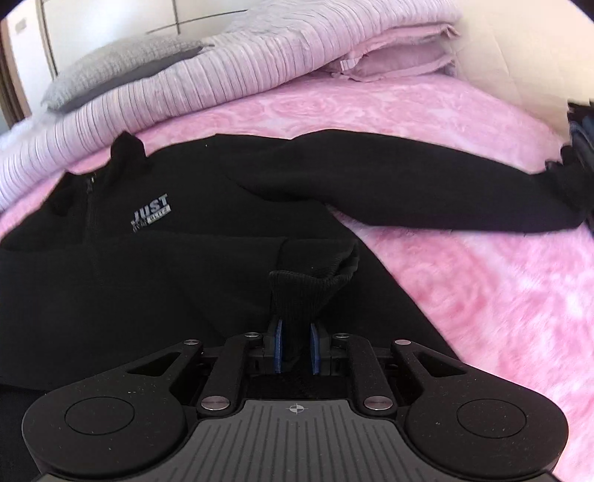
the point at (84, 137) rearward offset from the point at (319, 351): 9.3 inches.
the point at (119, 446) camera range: 1.4 inches.
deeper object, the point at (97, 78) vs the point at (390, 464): The point at (97, 78).
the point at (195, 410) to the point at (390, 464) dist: 1.7 inches.
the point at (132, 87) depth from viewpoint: 13.4 inches.
